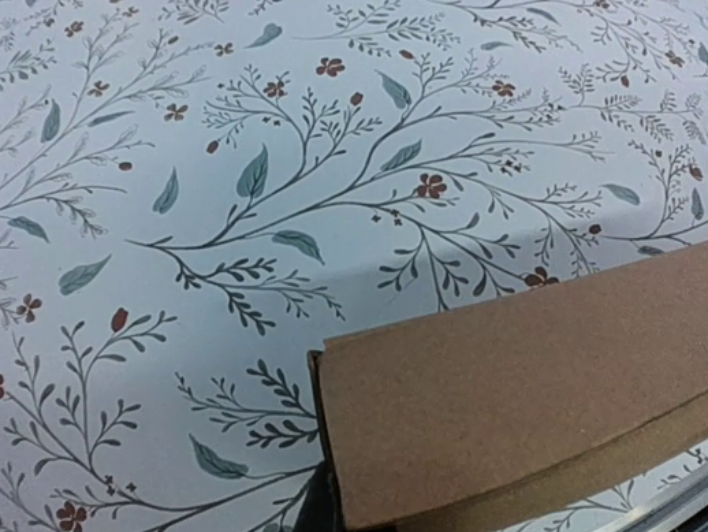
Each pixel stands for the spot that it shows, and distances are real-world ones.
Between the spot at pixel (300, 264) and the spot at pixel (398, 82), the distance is 12 cm.
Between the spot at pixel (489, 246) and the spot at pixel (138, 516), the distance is 20 cm.
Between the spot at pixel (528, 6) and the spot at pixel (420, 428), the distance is 33 cm.
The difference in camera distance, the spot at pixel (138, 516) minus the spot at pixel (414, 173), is -7 cm.
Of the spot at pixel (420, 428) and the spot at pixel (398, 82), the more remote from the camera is the spot at pixel (398, 82).
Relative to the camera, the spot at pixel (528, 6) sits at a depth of 29 cm.
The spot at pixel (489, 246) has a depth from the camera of 22 cm.
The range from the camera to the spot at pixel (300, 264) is 21 cm.
